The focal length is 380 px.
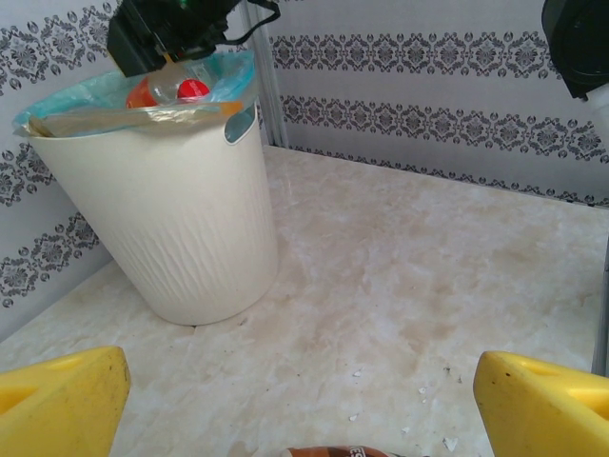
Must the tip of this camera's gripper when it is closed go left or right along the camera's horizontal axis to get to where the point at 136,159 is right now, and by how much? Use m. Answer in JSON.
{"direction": "left", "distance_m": 0.151}

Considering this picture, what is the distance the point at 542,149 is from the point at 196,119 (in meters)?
0.612

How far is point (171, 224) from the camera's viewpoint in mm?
404

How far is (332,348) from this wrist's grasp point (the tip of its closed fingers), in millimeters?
391

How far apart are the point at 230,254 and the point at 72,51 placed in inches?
15.90

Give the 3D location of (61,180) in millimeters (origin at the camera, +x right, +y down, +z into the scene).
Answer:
(-245, -53, 384)

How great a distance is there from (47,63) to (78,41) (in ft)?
0.196

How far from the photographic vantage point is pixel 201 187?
1.275ft

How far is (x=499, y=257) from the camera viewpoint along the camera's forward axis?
0.538m

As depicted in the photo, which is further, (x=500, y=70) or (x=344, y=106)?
(x=344, y=106)

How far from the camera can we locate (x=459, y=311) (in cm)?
47.9

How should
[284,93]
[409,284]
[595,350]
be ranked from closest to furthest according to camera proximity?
[595,350] → [409,284] → [284,93]

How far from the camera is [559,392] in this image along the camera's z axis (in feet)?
0.226

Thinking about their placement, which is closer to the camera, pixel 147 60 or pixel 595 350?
pixel 147 60

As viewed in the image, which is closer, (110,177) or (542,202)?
(110,177)

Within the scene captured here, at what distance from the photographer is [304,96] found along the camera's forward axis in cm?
87.5

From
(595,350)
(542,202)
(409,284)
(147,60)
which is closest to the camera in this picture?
(147,60)

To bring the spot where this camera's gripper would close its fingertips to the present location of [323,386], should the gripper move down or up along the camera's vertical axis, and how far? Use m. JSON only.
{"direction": "down", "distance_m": 0.144}

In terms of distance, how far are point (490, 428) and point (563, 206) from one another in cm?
64.9

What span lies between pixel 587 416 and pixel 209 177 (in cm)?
36.7

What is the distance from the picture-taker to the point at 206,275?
46.4 cm

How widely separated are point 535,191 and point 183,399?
0.698 metres

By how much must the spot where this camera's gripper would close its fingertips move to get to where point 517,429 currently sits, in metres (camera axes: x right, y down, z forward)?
(0.045, 0.007, -0.016)

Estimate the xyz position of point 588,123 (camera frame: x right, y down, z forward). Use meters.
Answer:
(0.465, -0.173, 0.592)

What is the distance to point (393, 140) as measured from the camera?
81.0cm

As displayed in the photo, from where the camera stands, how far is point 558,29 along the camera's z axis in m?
0.248

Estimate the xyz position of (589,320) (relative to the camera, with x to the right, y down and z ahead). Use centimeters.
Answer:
(34.6, 10.5, 44.0)
